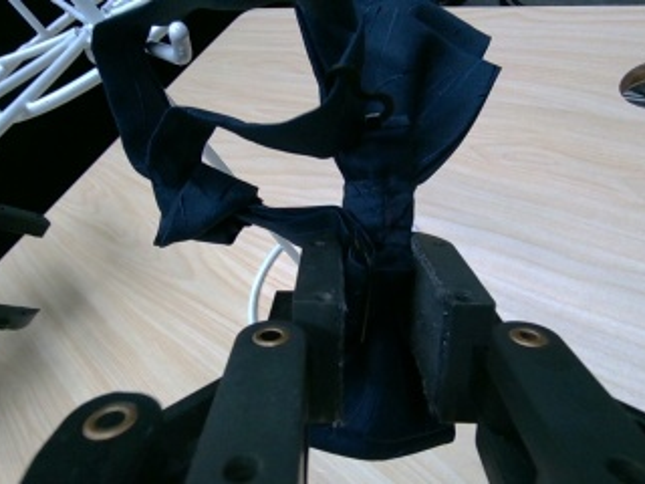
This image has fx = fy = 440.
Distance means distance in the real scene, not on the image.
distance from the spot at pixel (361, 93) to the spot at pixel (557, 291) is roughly twenty centimetres
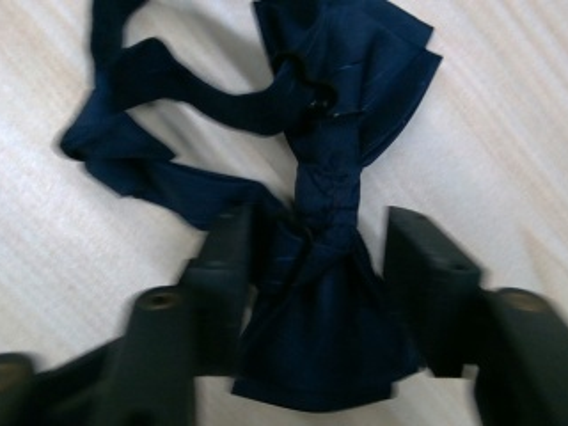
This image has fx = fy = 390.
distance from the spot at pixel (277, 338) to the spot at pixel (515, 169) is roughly nine centimetres
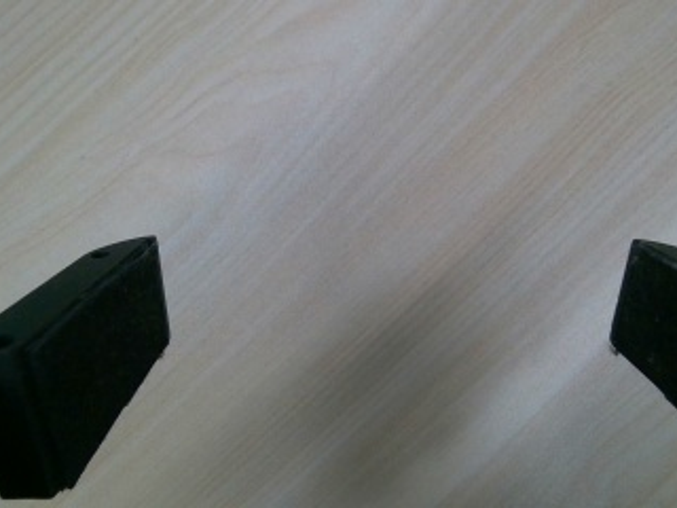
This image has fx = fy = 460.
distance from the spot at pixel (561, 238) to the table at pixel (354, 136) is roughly seven centimetres
